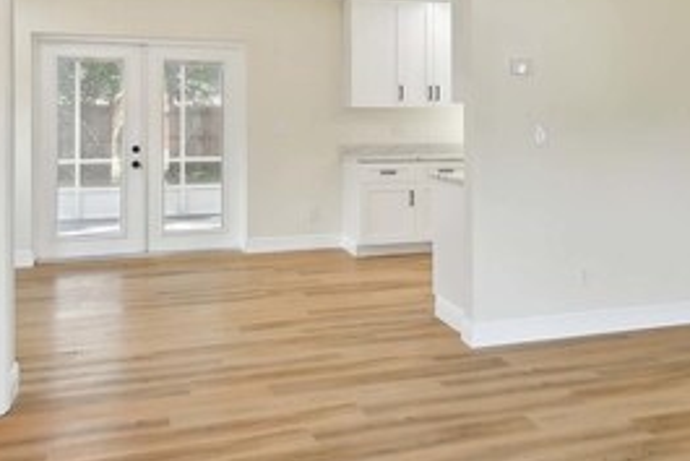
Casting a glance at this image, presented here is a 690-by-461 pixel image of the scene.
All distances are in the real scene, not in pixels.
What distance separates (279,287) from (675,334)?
110 inches

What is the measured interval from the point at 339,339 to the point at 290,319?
21.9 inches

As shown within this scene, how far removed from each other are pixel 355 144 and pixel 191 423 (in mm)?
4383

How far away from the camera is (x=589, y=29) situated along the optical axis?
416 cm

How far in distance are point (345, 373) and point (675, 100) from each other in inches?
102

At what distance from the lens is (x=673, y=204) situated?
14.6ft

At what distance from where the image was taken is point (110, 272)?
20.5 ft

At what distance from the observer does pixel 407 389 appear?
3.63 meters

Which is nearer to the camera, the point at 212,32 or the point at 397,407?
the point at 397,407

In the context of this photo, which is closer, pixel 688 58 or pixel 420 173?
pixel 688 58

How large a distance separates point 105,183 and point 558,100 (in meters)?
4.33

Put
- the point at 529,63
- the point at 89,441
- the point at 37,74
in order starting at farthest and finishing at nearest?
1. the point at 37,74
2. the point at 529,63
3. the point at 89,441

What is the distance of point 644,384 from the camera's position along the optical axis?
142 inches

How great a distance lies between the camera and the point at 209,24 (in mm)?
6724

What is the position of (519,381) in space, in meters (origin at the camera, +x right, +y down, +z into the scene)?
(0.87, 0.72, 3.70)

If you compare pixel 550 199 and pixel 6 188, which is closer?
pixel 6 188

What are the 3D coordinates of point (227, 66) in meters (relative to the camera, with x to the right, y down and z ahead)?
(-1.10, -1.59, 6.88)

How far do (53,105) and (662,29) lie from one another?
510 cm

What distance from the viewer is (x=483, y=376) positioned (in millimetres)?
3779

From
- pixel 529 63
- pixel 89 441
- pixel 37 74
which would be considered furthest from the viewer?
pixel 37 74

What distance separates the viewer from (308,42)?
6.98 metres

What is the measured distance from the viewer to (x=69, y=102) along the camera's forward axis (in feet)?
21.8

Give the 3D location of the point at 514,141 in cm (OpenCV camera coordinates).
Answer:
(99, -53, 413)
